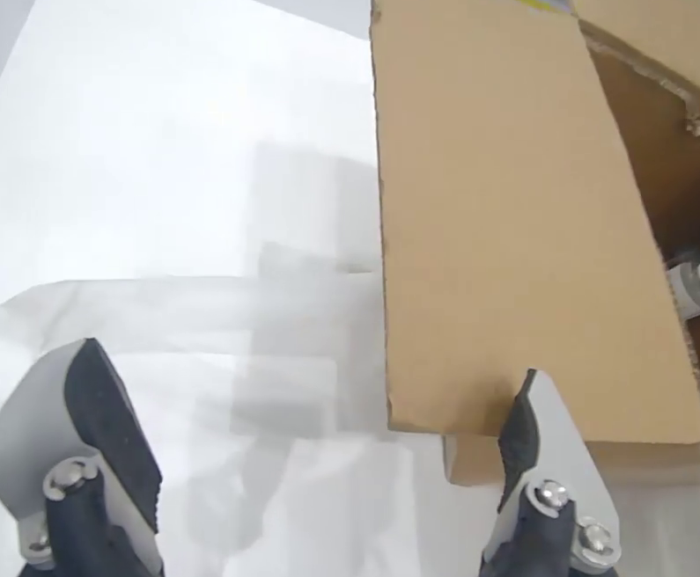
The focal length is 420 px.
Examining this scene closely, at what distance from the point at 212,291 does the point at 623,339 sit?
21.5 centimetres

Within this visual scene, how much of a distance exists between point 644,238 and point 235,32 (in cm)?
36.0

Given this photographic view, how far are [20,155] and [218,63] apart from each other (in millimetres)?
174

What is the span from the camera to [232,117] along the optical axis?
339 millimetres

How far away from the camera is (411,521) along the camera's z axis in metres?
0.24

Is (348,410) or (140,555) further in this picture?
(348,410)

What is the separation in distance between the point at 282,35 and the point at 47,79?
205 mm

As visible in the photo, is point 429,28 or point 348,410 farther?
point 348,410

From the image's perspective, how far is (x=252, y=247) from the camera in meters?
0.29

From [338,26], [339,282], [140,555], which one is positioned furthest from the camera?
[338,26]

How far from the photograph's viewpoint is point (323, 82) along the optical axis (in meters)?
0.40

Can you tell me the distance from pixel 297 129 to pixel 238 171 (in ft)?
0.24

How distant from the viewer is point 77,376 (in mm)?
91

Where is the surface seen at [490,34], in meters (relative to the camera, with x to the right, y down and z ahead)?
(0.068, -0.123, 0.226)

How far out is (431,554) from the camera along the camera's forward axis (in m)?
0.24

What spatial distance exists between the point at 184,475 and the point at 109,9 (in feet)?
1.19

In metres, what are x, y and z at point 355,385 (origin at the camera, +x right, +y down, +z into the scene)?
(0.004, 0.064, 0.273)

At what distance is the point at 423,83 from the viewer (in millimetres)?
198

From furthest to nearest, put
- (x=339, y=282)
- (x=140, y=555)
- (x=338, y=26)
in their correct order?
(x=338, y=26) > (x=339, y=282) > (x=140, y=555)

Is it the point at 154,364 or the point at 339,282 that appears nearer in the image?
the point at 154,364

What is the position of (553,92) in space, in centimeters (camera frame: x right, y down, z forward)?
(9.5, -9.1, 21.7)

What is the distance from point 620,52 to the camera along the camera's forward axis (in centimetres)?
27.0

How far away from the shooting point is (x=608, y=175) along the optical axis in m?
0.20
